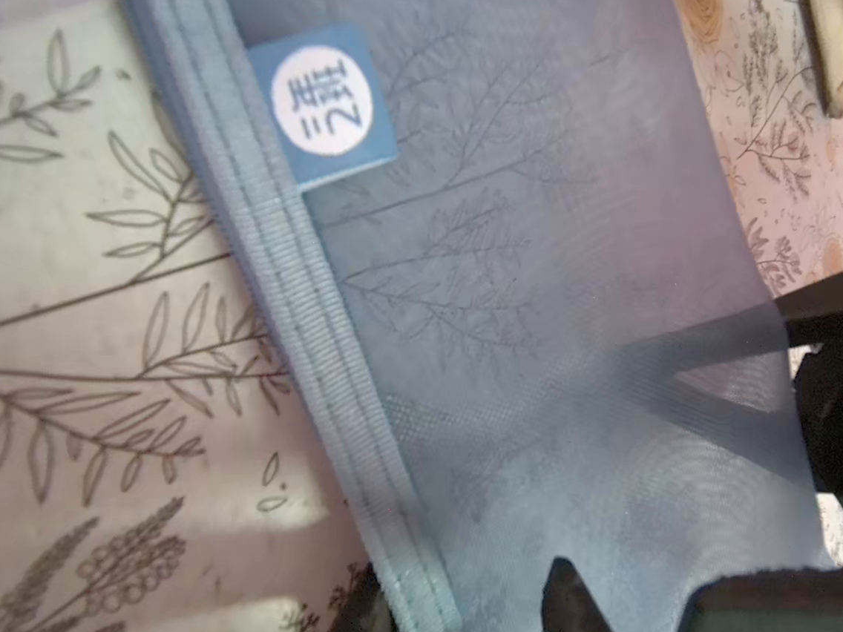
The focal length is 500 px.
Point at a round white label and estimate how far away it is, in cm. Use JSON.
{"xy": [321, 93], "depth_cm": 8.5}
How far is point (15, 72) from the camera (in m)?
0.065
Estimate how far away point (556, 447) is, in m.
0.122
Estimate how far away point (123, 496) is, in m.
0.071
